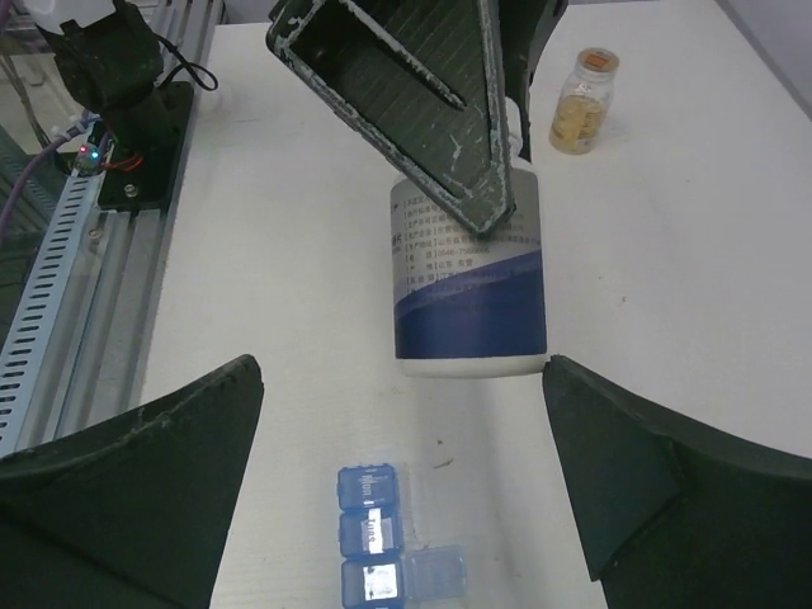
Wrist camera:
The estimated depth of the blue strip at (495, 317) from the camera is 14 cm.
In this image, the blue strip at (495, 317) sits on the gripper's right.
